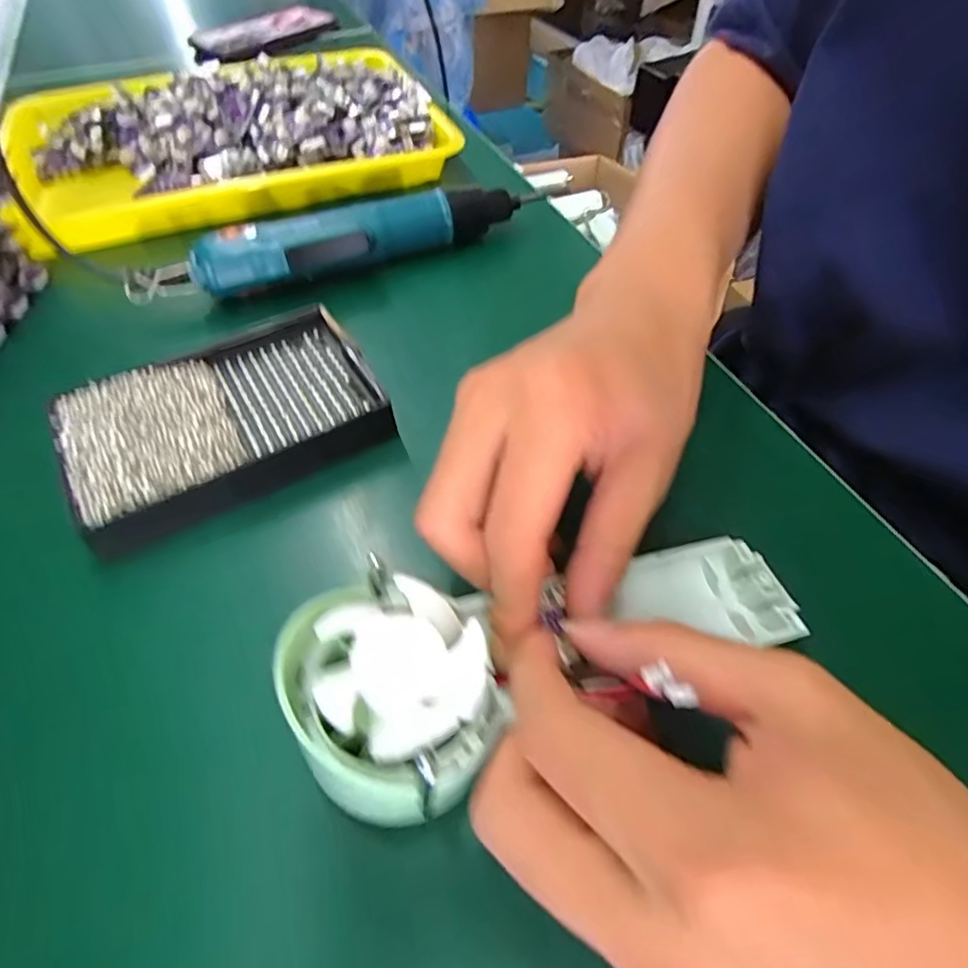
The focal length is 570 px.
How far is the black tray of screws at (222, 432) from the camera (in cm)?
27.3
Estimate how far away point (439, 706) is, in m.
0.177
